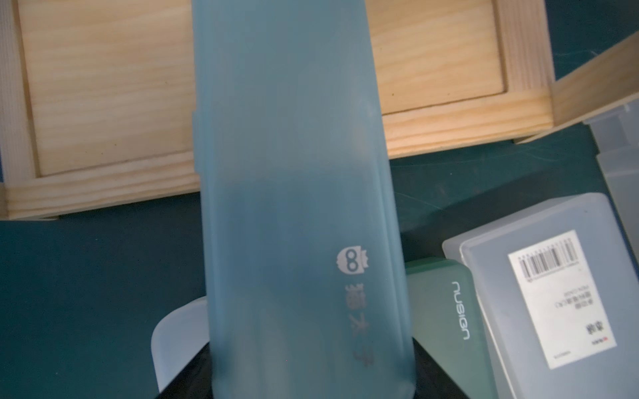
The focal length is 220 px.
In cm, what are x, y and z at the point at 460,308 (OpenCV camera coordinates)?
(7.1, 4.6, 11.1)

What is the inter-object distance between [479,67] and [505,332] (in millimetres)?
125

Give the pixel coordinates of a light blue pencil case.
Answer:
[293, 207]

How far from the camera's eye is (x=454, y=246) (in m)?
0.125

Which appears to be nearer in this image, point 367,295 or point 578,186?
point 367,295

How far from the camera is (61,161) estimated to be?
0.132m

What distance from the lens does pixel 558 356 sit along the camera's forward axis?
0.110 meters

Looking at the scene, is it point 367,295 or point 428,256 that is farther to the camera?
point 428,256

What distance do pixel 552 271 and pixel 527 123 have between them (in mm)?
68

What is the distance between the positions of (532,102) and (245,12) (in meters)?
0.142

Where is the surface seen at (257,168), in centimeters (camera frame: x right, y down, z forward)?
(-2.5, -1.6, 9.5)

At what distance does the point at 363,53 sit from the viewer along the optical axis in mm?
100

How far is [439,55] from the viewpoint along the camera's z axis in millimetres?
113

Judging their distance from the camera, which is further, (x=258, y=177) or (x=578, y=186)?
(x=578, y=186)

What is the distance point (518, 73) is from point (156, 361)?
0.246 metres

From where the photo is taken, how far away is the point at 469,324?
0.364 ft

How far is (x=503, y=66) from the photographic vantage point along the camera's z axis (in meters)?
0.110

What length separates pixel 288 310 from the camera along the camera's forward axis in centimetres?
8.0
